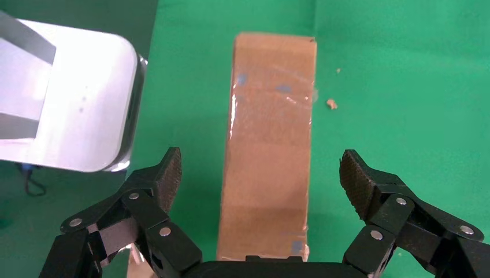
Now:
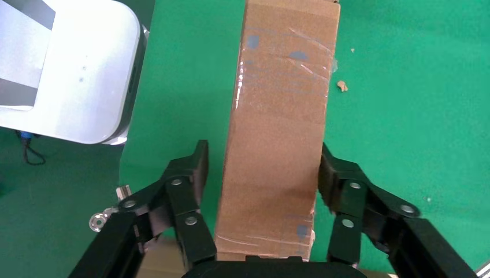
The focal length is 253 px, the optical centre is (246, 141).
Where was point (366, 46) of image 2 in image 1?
[352, 66]
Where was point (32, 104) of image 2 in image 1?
[34, 136]
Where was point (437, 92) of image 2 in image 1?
[423, 105]
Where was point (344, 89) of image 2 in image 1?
[333, 107]
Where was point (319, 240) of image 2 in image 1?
[321, 256]
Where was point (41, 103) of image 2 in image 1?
[42, 135]
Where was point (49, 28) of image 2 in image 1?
[51, 63]
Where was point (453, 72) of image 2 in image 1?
[435, 85]
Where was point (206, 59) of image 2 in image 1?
[201, 87]
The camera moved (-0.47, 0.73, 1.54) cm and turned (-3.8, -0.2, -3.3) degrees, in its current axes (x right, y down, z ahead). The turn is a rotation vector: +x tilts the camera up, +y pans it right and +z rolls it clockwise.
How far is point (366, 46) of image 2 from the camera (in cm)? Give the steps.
Same point in image 1: (352, 66)
Lens distortion: small
Corrected for the turn = (352, 66) rotated by (3.8, 0.2, 3.3) degrees = (360, 54)
Shift in y = 54 - 46 = 8 px, too small to triangulate
Estimated depth ≈ 43.6 cm
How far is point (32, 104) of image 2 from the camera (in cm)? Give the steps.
Same point in image 1: (34, 136)
Lens distortion: small
Corrected for the turn = (34, 136) rotated by (3.8, 0.2, 3.3) degrees = (36, 107)
Shift in x = 36 - 32 = 4 px, too small to triangulate
Estimated depth ≈ 77.3 cm
